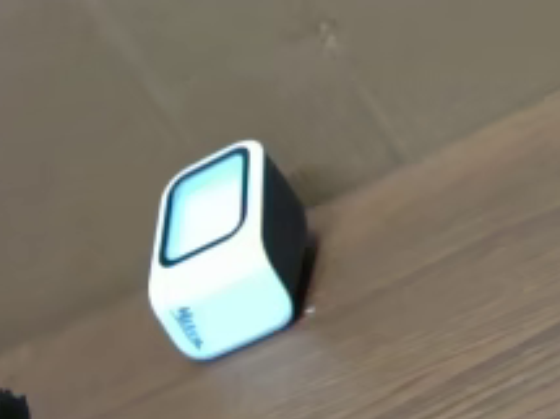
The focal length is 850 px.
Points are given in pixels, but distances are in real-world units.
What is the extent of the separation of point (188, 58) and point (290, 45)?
8.1cm

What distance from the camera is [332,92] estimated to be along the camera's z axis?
2.111ft

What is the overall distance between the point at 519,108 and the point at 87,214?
0.378 m

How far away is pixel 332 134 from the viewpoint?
662 mm

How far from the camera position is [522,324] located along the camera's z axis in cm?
41.4

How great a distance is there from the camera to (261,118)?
0.671 m

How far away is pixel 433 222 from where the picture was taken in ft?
1.815

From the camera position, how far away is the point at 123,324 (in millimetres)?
736

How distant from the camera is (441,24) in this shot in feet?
1.949

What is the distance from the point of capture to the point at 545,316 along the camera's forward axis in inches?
16.04

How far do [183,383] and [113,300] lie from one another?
0.757 ft

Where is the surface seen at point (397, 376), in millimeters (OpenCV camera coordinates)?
(63, 86, 445)

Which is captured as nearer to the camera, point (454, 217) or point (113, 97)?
point (454, 217)

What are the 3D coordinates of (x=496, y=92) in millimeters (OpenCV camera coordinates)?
(161, -87, 610)

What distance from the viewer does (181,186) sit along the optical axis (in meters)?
0.630

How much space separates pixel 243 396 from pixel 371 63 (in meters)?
0.256

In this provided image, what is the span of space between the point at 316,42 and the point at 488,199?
0.605 ft

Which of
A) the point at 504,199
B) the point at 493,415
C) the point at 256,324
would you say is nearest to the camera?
the point at 493,415

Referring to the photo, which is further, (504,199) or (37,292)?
(37,292)

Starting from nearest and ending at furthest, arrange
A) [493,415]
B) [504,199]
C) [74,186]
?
[493,415], [504,199], [74,186]

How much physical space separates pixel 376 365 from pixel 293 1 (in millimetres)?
282

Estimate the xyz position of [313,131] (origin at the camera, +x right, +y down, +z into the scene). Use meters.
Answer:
(0.029, -0.061, 0.665)

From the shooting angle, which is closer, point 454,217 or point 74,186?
point 454,217
